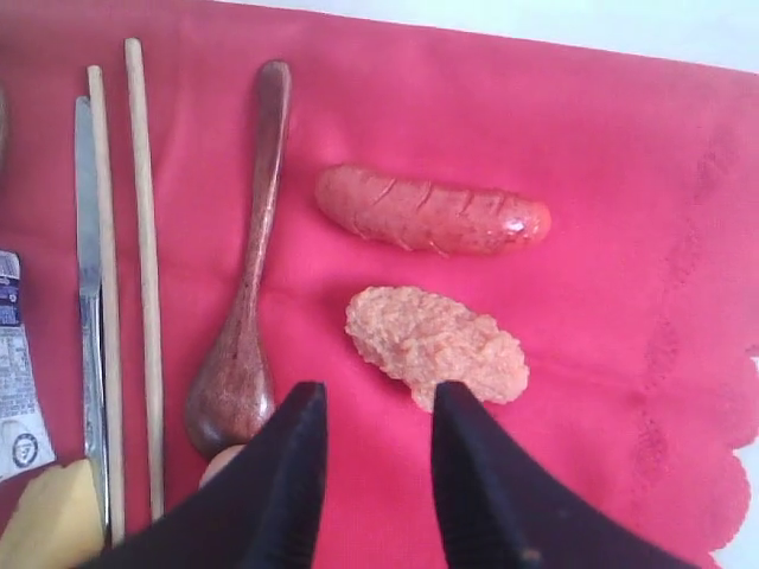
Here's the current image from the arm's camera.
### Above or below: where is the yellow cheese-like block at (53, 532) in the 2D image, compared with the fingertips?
Below.

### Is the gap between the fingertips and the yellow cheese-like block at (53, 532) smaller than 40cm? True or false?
True.

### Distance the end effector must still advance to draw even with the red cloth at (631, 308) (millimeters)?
102

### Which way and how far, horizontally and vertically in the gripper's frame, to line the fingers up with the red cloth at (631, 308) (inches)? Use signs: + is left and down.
[-3.8, 0.8]

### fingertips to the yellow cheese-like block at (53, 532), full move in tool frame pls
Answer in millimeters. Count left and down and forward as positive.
[131, 112, 85]

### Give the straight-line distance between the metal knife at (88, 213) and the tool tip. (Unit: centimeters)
22.2

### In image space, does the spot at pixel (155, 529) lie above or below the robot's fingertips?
Below.

